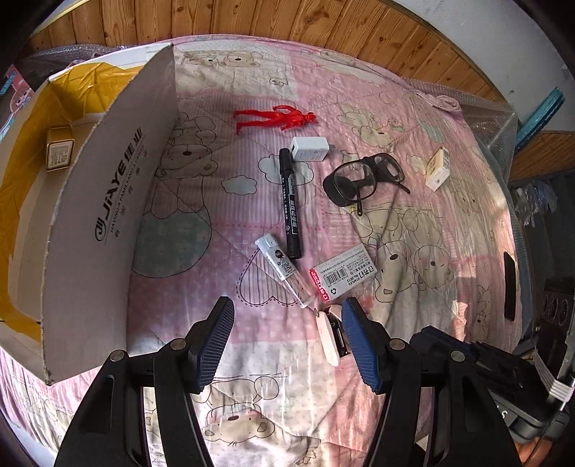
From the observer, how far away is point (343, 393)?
19.5 cm

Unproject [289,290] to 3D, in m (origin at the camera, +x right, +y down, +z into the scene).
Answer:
(0.002, 0.047, 0.218)

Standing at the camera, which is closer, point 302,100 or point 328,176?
point 328,176

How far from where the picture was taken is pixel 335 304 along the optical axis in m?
0.227

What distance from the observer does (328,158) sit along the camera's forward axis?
0.916 ft

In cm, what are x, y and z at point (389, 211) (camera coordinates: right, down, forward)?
(13.7, -4.3, 27.3)

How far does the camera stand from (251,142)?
25.9 centimetres

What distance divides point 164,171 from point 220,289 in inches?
5.98

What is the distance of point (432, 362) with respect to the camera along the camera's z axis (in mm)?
65

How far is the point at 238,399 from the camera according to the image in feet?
0.563

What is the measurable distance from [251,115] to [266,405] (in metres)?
0.356

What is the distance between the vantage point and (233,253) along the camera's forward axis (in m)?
0.216

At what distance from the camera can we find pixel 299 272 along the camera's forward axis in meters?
0.226

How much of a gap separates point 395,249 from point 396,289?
0.054 m

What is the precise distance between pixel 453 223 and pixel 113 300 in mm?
494

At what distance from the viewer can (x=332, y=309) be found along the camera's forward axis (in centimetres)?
20.5

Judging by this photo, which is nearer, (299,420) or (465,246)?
(299,420)

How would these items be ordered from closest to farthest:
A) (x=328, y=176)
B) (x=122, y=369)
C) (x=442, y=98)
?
(x=122, y=369), (x=328, y=176), (x=442, y=98)

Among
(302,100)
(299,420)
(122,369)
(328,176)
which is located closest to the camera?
(122,369)

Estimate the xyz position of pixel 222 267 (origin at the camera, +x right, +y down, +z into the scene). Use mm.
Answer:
(-64, 23, 209)

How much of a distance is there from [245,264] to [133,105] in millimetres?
186

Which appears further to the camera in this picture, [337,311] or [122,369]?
[337,311]

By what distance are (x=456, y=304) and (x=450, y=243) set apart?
10.4 centimetres
